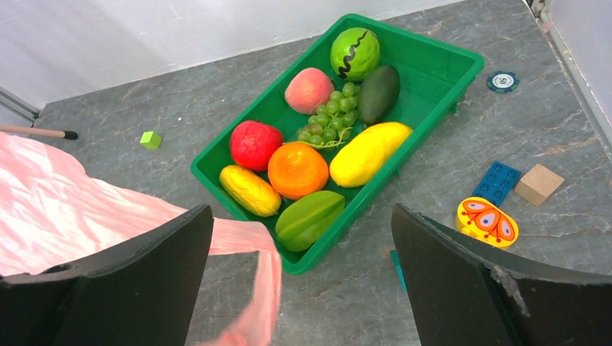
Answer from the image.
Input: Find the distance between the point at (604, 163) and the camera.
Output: Estimated at 14.0 in.
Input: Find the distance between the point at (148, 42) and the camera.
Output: Estimated at 25.6 in.
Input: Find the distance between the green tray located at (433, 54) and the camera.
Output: Estimated at 17.5 in.
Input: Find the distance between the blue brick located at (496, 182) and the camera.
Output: Estimated at 14.6 in.
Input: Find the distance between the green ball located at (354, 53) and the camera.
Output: Estimated at 18.0 in.
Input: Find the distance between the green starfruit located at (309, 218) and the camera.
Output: Estimated at 14.8 in.
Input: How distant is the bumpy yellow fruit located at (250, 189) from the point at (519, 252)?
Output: Roughly 12.9 in in a straight line.
